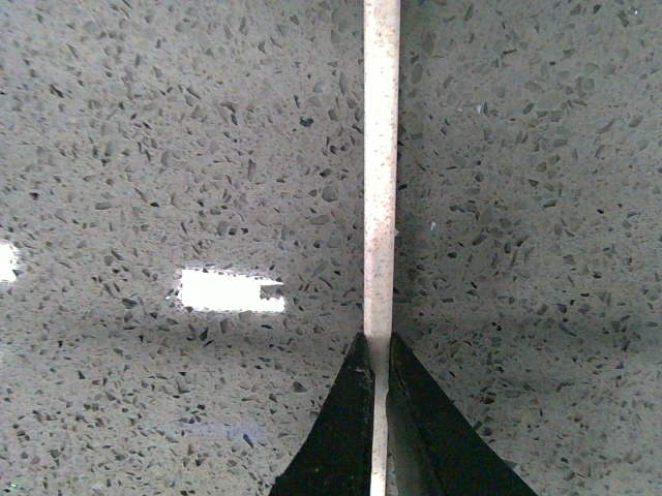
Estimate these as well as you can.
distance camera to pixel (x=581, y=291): 9.8 cm
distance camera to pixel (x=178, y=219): 9.8 cm
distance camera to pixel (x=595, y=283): 9.7 cm
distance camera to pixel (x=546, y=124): 9.0 cm
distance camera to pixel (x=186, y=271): 10.1 cm
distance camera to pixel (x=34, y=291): 10.4 cm
